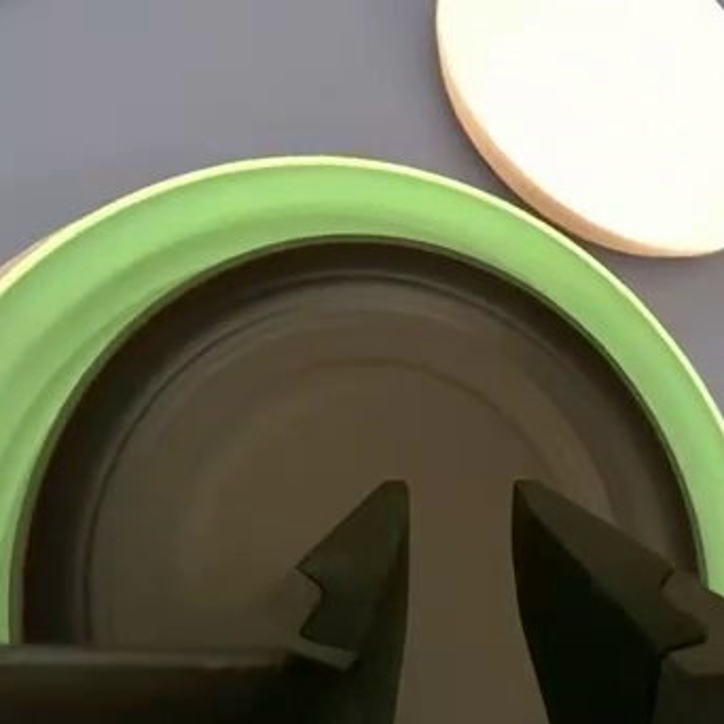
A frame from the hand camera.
Operator: Along the approach vector, what's the offset from the TCP to the black plate located at (284, 426)?
1. 70 millimeters 2. 101 millimeters
Robot: 2
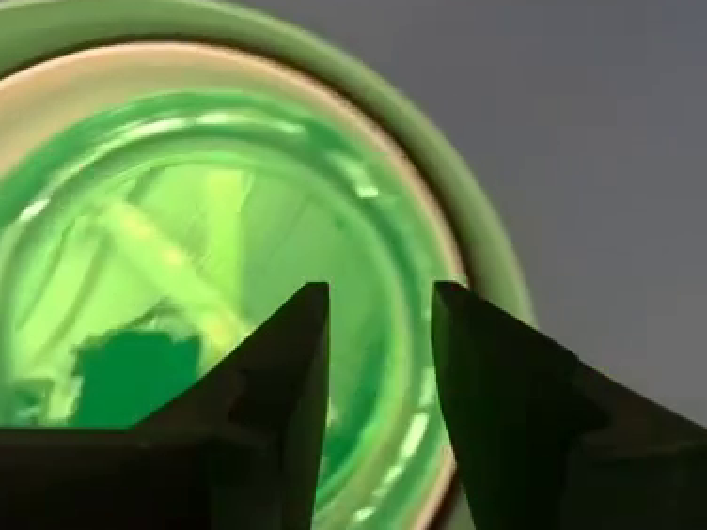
Operator: Along the approach vector, what's the offset from the TCP to the translucent green plate located at (185, 262)?
1. 85 millimeters 2. 59 millimeters
Robot: 1
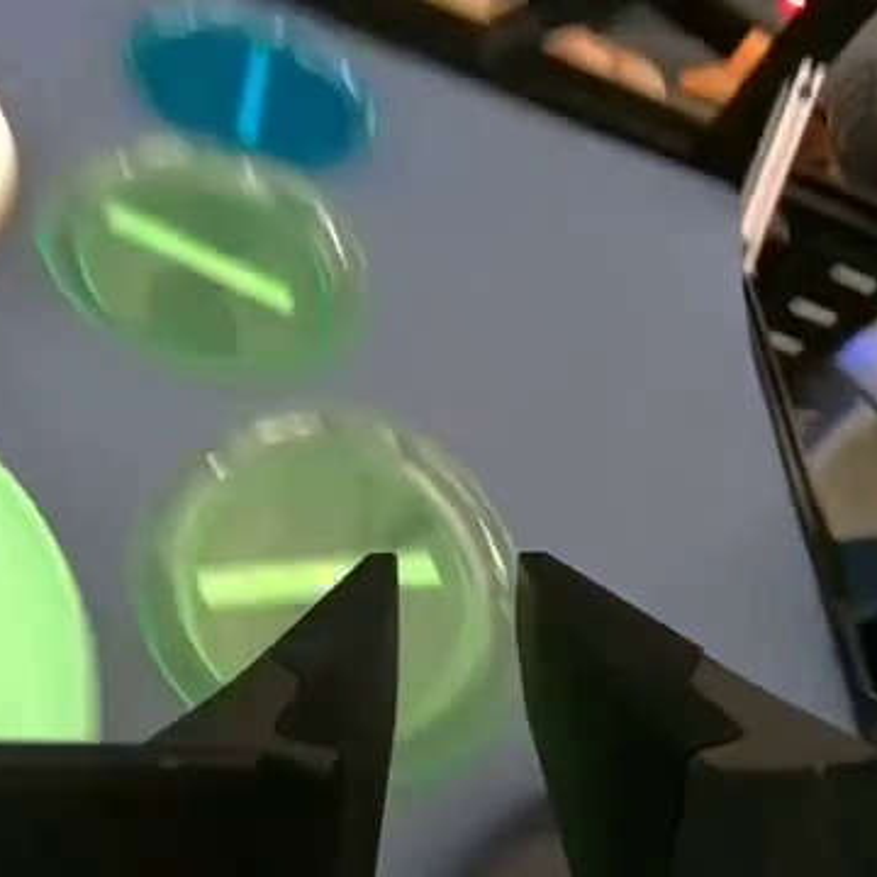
Operator: Along the approach vector, what's the offset from the TCP to the small green plate located at (303, 573)?
1. 85 millimeters 2. 368 millimeters 3. 176 millimeters
Robot: 3
